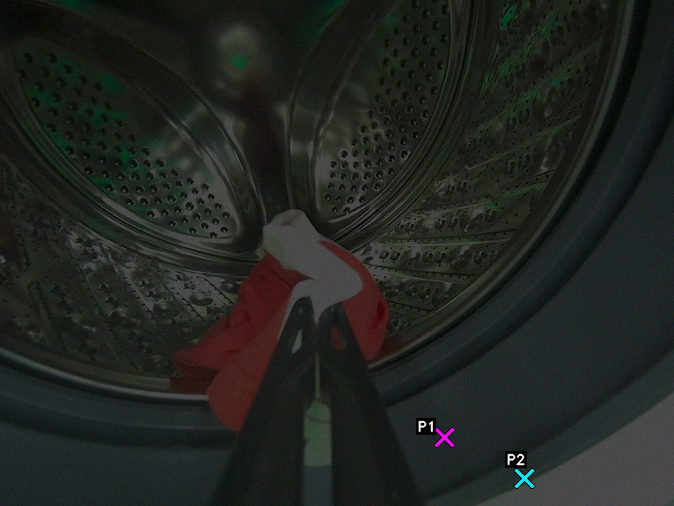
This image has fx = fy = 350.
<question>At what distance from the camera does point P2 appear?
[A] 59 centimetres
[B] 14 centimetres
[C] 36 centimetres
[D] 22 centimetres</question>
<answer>B</answer>
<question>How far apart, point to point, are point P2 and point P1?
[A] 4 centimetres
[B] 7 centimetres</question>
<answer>A</answer>
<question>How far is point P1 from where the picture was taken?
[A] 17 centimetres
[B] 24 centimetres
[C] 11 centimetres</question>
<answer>A</answer>
